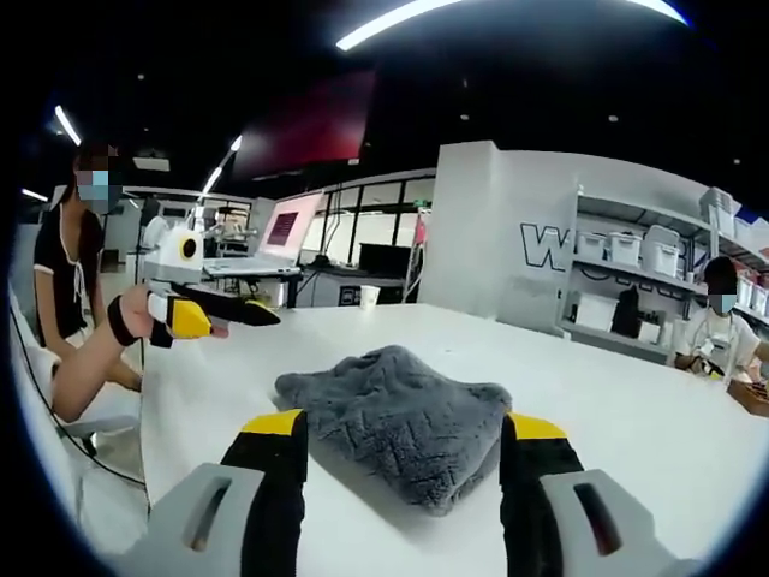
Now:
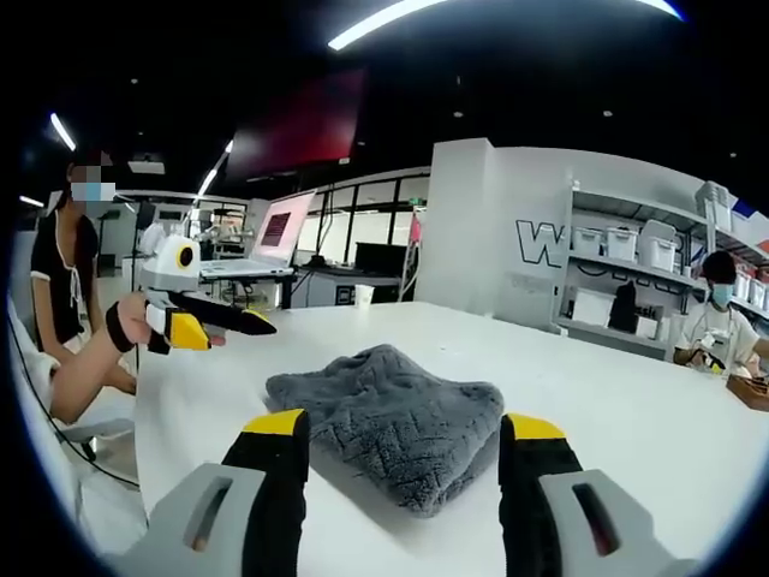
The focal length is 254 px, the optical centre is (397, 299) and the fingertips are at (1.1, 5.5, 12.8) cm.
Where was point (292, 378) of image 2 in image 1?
[301, 377]
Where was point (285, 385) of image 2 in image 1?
[295, 384]
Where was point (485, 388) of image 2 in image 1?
[494, 390]
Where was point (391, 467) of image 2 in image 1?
[405, 465]
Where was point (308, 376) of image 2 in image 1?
[317, 376]
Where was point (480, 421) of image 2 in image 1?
[490, 421]
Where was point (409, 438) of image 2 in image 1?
[423, 437]
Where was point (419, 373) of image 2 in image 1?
[429, 373]
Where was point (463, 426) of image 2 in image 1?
[475, 425]
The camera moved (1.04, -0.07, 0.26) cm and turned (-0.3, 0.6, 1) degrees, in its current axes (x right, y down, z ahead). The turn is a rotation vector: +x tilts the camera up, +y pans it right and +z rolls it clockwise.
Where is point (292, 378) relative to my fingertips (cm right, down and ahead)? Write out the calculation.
Same point in image 1: (301, 377)
Lens distortion: small
With the camera's turn undone = (301, 377) rotated by (0.3, -0.6, -1) degrees = (299, 378)
Shift in x = 299 - 292 = 7 px, too small to triangulate
Estimated depth ≈ 28.5 cm
Right of the camera ≈ -13.1 cm
Down from the camera ≈ 9.8 cm
From the fingertips = (right, down, depth) - fingertips = (-13.1, 9.8, 28.5) - (1.1, 5.5, 12.8) = (-14.2, 4.3, 15.7) cm
Would the fingertips close on that exact spot? no
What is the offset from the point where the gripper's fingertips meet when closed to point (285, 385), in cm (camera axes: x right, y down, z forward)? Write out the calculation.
Same point in image 1: (295, 384)
Lens distortion: too large to triangulate
Estimated depth ≈ 26.4 cm
Right of the camera ≈ -13.2 cm
Down from the camera ≈ 10.1 cm
From the fingertips = (right, down, depth) - fingertips = (-13.2, 10.1, 26.4) - (1.1, 5.5, 12.8) = (-14.3, 4.6, 13.6) cm
Would the fingertips close on that exact spot? no
